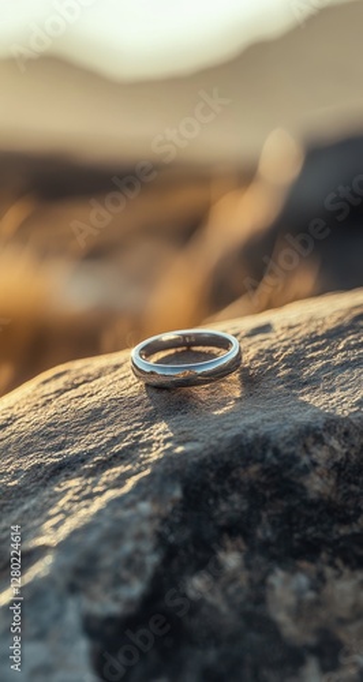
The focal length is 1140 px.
Q: What's the physical length of the silver ring in inches? Reply in plain English.
A: The overall length of the silver ring works out to 0.8 inches.
Q: what is distance of the silver ring to the camera
Measure in inches. Reply in plain English.
A: Along the camera's viewing axis, the silver ring is 8.6 inches out.
